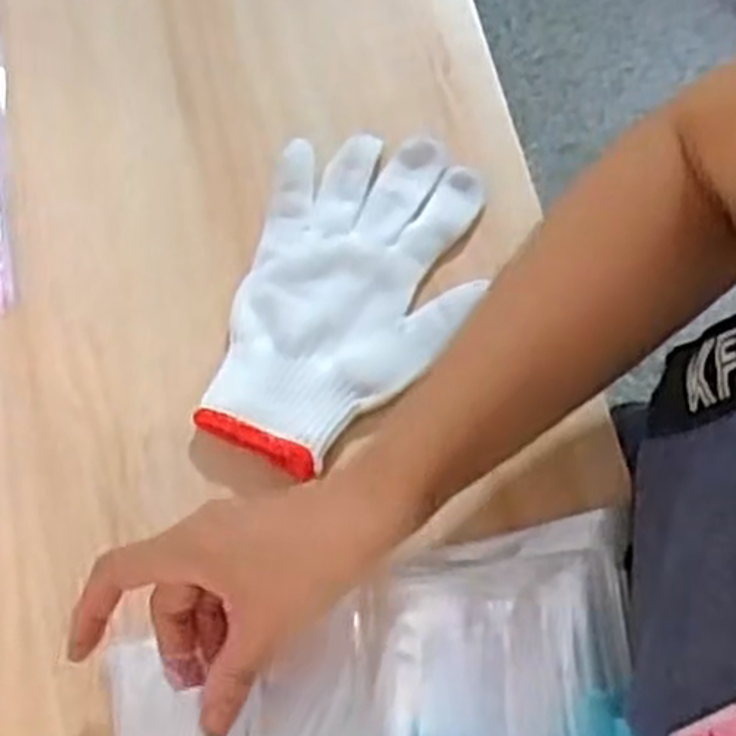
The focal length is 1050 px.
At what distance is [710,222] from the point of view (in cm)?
41.4

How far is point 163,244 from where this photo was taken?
582mm

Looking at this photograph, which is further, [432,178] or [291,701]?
[432,178]

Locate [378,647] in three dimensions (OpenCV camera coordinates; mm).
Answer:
(5, 124, 470)

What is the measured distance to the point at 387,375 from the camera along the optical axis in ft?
1.748

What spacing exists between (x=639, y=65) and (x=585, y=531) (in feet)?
4.114

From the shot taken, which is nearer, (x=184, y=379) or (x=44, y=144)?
(x=184, y=379)

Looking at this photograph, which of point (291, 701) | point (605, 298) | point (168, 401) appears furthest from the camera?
point (168, 401)

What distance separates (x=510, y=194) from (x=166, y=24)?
0.238 m

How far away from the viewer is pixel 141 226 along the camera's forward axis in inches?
23.14

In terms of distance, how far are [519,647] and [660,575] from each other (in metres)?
0.114

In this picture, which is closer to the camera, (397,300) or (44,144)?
(397,300)

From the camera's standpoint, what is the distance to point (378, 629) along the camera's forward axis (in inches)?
18.51

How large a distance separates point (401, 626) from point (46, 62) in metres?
0.390

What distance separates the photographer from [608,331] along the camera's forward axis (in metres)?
0.433

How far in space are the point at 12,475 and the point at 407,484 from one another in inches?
8.71

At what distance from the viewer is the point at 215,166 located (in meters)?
0.596

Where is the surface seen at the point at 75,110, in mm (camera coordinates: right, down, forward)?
(-172, -151, 612)

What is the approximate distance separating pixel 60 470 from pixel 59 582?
0.184 feet

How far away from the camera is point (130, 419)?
53.9 cm

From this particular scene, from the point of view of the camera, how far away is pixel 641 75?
1.572 metres

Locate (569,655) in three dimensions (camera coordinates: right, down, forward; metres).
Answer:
(0.079, 0.113, 0.415)

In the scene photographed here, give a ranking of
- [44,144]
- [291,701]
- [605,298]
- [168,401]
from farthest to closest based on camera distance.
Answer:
[44,144] > [168,401] > [291,701] > [605,298]
